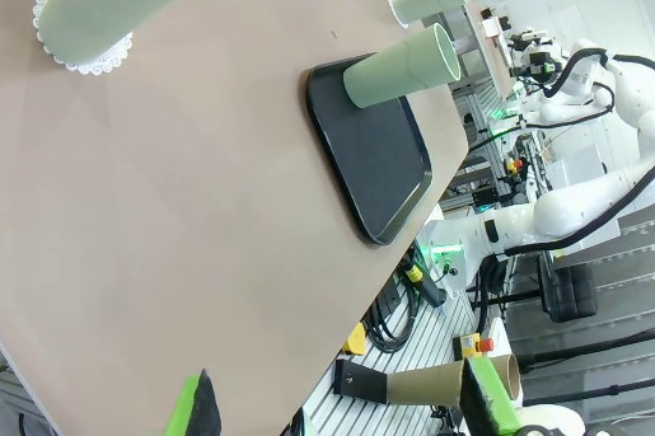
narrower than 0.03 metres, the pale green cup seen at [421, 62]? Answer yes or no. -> no
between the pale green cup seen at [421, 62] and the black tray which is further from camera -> the black tray
